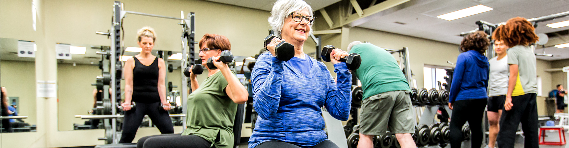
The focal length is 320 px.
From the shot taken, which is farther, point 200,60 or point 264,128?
point 200,60

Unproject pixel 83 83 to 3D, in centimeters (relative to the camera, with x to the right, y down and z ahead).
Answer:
(-277, 12, 445)

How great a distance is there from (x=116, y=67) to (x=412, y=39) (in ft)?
22.7

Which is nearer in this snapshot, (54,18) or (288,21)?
(288,21)

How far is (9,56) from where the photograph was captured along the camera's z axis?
2012mm

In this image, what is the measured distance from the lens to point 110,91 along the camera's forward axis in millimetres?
3771

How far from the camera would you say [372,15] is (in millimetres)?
5594

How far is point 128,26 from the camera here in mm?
4793

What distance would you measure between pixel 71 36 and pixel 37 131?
1.77 meters

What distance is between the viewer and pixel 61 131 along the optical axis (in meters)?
4.20

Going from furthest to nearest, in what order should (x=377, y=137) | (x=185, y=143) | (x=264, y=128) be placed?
1. (x=377, y=137)
2. (x=185, y=143)
3. (x=264, y=128)

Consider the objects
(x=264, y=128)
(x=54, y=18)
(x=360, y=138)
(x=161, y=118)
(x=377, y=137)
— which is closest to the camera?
(x=264, y=128)

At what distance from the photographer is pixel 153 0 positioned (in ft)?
16.6

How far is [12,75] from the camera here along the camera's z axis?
206cm

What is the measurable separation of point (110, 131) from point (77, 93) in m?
1.87

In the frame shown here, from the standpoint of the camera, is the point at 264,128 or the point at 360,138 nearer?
the point at 264,128

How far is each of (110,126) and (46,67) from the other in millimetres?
1767

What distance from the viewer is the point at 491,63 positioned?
2875mm

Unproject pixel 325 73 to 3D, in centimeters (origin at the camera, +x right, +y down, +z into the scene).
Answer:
(16, 0, 123)

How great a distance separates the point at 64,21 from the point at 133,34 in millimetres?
860

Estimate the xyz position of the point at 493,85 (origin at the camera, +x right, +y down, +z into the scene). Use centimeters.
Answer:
(176, 10, 272)

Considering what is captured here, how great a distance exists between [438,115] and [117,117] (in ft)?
13.8

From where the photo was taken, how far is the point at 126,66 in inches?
104
